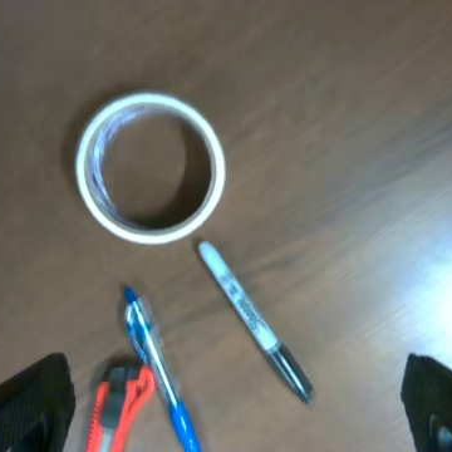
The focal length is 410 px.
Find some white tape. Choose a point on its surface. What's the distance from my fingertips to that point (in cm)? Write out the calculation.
Where the fingertips would meet: pixel (240, 374), depth ≈ 9.5 cm
White tape: pixel (139, 104), depth ≈ 25.0 cm
Forward = object depth − fingertip depth = 25.0 − 9.5 = 15.5 cm
Right of the fingertips ≈ -6.2 cm
Down from the fingertips ≈ -10.9 cm
Total distance = √(forward² + right² + down²) = √(15.5² + (-6.2)² + (-10.9)²) = 19.9 cm
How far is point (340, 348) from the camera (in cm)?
29.0
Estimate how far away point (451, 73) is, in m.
0.27
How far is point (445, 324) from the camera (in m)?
0.29
